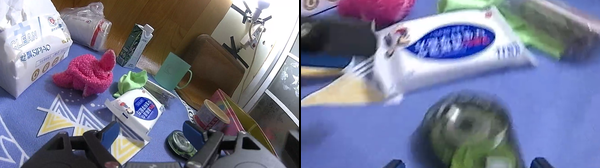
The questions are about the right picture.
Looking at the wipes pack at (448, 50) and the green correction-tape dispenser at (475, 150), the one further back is the wipes pack.
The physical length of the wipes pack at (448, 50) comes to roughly 10 centimetres.
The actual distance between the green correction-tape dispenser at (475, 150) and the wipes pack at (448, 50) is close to 11 centimetres.
